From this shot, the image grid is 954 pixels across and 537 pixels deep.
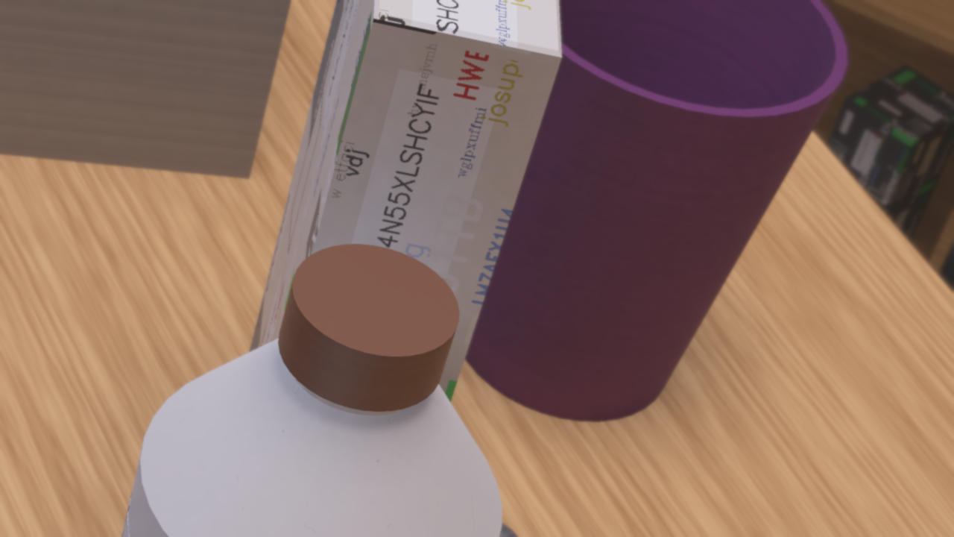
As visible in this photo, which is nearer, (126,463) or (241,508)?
(241,508)

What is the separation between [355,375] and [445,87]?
0.064 m

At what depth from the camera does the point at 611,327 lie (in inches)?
24.36

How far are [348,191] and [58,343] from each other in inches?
7.00

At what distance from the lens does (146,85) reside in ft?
2.182

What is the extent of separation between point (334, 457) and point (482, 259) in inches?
2.65

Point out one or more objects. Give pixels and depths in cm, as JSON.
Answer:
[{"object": "cup", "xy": [646, 191], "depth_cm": 58.5}]

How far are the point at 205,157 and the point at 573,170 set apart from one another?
139 millimetres

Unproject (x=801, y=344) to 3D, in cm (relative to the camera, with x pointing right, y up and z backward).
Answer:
(9.3, -2.2, -69.5)

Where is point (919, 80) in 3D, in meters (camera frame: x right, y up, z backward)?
(0.345, 0.147, -1.887)

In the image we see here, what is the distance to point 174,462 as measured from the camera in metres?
0.437

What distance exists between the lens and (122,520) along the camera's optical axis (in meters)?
0.576

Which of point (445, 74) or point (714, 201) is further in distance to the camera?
point (714, 201)

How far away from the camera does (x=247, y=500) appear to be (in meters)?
0.426

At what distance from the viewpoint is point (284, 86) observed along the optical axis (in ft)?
2.400

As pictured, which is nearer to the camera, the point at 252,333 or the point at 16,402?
the point at 16,402

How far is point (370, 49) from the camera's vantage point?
1.459ft

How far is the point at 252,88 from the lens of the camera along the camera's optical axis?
671 millimetres
